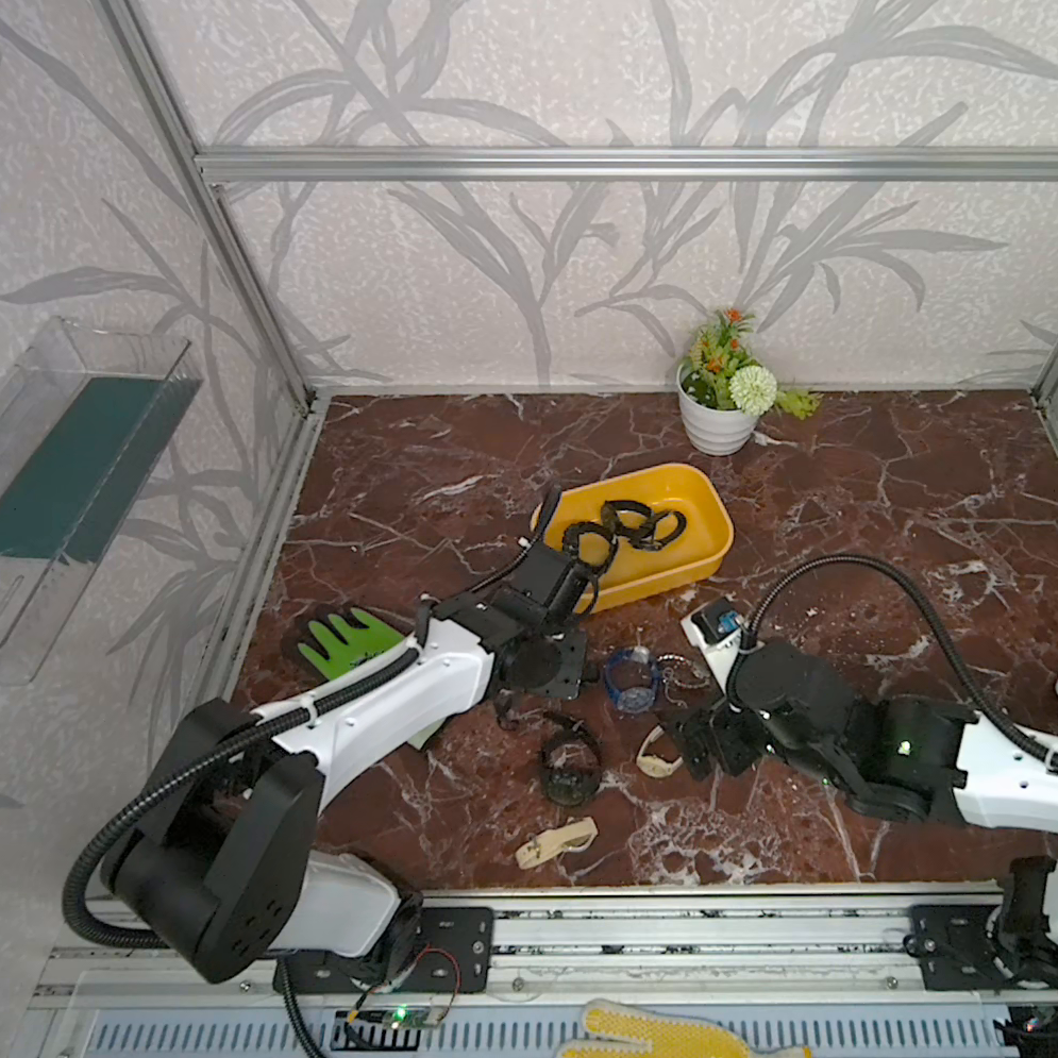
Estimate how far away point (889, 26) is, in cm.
86.4
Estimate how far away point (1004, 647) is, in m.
0.96
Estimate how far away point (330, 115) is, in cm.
93.5
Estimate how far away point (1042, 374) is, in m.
1.25
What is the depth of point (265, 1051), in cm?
70.5
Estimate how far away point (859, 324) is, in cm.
118.8
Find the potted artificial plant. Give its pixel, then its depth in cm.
(722, 390), 104.0 cm
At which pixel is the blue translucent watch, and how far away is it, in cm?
(635, 681), 93.7 cm
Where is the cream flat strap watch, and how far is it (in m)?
(572, 837), 0.807 m
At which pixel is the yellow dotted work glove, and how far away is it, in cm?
(619, 1052), 69.6 cm
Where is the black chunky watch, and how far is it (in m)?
(572, 775), 0.809 m
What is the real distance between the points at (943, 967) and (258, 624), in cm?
84.9
